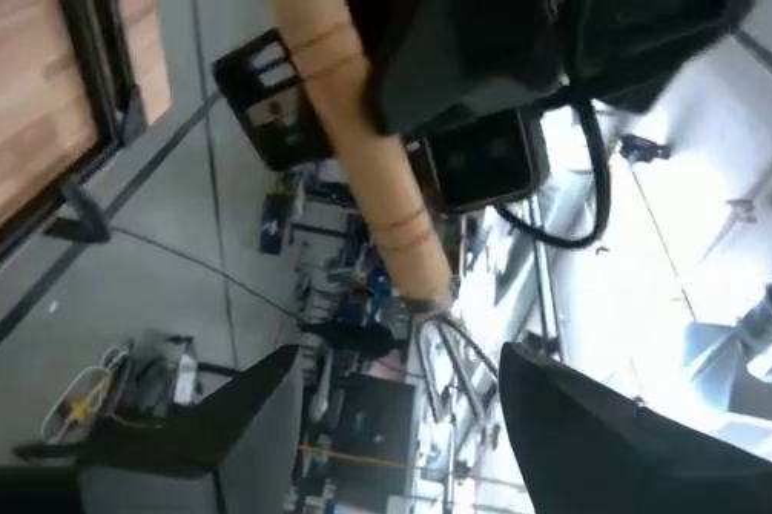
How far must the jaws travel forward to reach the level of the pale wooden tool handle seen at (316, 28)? 33mm
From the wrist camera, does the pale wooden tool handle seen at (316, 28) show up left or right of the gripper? left
